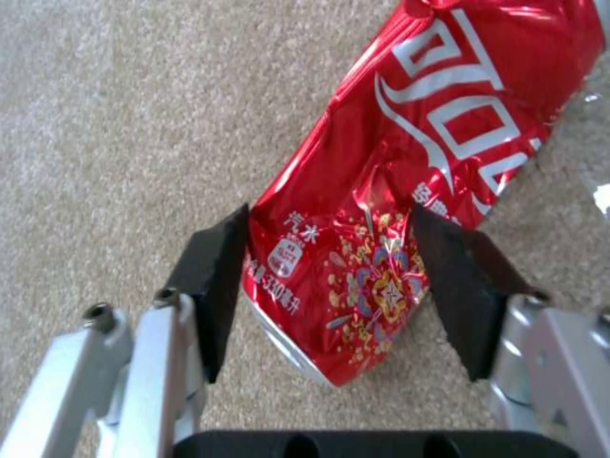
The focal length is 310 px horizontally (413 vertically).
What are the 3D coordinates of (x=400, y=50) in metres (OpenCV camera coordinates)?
(0.036, -0.051, 0.117)

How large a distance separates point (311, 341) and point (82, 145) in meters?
0.235

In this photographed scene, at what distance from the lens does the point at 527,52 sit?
11.2 cm

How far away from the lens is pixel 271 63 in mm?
181

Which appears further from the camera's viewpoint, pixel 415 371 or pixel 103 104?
pixel 103 104

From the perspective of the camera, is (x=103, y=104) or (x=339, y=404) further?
(x=103, y=104)

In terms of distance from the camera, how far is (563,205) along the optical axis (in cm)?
12.0

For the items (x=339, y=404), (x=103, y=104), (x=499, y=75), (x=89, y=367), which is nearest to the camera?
(x=89, y=367)

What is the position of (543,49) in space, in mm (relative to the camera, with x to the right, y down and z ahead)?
(86, -49, 111)

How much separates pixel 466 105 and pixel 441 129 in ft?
0.036

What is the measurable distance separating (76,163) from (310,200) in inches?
8.87

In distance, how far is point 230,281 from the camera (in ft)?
0.329

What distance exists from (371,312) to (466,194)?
5.0 centimetres

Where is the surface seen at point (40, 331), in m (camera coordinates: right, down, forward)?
(-0.214, 0.062, 0.250)

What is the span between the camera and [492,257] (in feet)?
0.283

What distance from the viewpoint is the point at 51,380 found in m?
0.061

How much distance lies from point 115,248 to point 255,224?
15.0cm

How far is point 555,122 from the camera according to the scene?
4.79 inches

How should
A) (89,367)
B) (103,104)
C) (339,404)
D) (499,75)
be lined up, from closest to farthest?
(89,367)
(499,75)
(339,404)
(103,104)

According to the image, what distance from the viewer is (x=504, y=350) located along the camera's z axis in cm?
7.6

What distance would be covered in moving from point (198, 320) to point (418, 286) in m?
0.085

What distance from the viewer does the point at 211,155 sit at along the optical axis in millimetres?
192

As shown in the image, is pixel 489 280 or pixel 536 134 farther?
pixel 536 134
